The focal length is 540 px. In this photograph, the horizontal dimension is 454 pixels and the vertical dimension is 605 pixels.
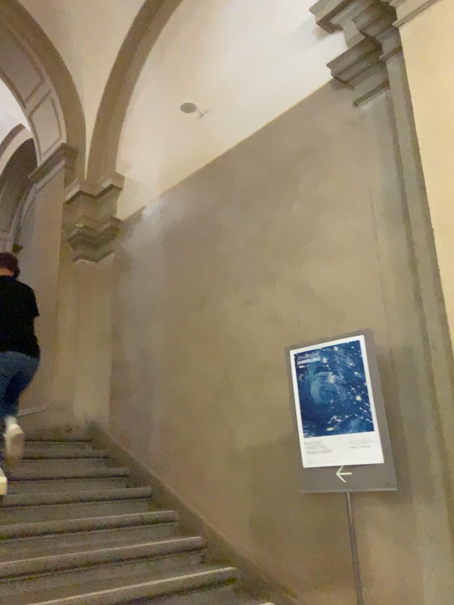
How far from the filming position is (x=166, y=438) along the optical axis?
4.14m

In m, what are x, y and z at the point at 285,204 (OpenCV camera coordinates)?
(0.39, -0.66, 3.60)

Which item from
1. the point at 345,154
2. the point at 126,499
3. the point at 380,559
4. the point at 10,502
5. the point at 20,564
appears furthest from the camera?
the point at 126,499

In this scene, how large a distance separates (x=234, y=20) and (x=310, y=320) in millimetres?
2793

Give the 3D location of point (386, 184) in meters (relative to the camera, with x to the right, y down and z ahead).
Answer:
(0.88, -0.65, 2.96)

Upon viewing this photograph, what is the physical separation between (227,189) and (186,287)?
83 centimetres

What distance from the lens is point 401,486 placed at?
2.61 meters

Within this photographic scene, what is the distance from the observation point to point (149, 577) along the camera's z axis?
3066 mm

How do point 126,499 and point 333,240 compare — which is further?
point 126,499

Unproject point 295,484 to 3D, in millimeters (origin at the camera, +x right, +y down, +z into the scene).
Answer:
(391, 1040, 3058)

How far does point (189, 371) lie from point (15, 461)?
4.62ft

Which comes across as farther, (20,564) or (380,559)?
(20,564)

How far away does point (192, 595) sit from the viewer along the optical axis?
3.08 meters

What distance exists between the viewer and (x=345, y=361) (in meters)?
2.59

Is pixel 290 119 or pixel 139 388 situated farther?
pixel 139 388

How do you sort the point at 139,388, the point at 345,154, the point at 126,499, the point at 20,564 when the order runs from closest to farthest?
1. the point at 20,564
2. the point at 345,154
3. the point at 126,499
4. the point at 139,388

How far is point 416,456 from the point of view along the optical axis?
260 cm

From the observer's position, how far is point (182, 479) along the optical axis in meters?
3.90

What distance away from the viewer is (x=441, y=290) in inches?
90.0

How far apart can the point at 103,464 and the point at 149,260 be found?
1.77 metres

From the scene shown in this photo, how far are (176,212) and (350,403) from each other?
261cm

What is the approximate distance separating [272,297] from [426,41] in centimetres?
169

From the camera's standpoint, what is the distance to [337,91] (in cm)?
340
